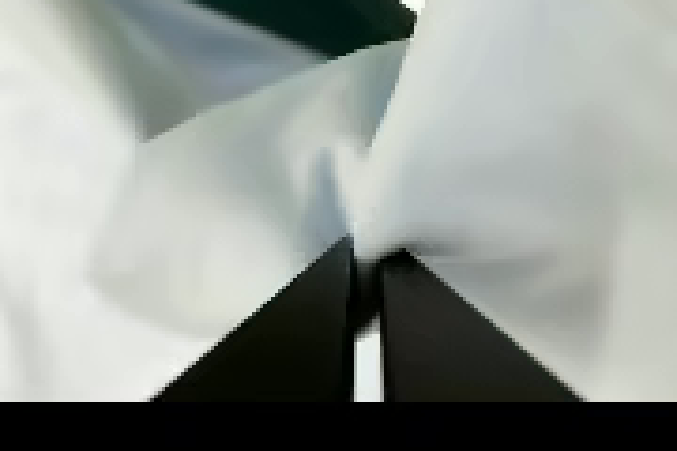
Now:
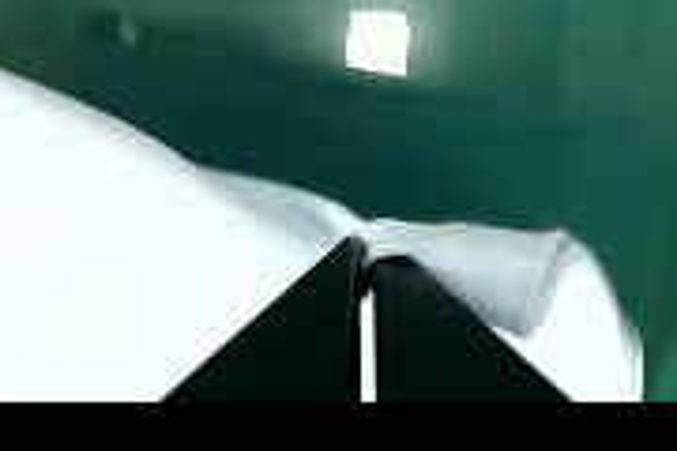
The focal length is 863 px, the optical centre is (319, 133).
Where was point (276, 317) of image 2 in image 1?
on the gripper
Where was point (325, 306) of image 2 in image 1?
on the gripper
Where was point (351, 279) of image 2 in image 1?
on the gripper
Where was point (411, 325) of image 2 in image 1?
on the gripper
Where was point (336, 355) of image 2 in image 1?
on the gripper
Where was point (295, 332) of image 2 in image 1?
on the gripper
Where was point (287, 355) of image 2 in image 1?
on the gripper
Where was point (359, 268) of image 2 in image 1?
on the gripper
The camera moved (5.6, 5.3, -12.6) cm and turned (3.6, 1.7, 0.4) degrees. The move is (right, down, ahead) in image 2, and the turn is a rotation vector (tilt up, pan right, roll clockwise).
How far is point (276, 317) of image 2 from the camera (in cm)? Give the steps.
Match in image 1: it moves with the camera, so can't triangulate
Estimated depth ≈ 12.7 cm
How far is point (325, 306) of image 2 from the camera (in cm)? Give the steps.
Match in image 1: it moves with the camera, so can't triangulate
Estimated depth ≈ 13.2 cm
